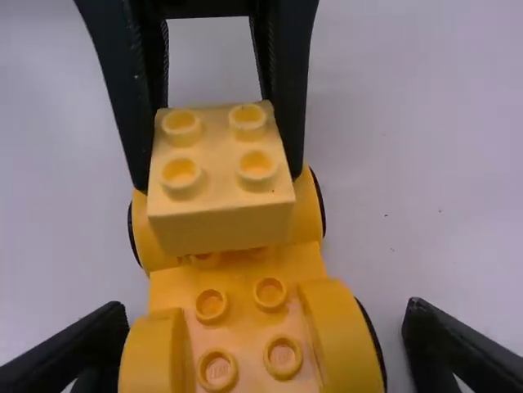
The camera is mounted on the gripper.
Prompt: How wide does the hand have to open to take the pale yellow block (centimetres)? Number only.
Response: 3.2

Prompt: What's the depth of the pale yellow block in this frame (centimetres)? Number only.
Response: 7.6

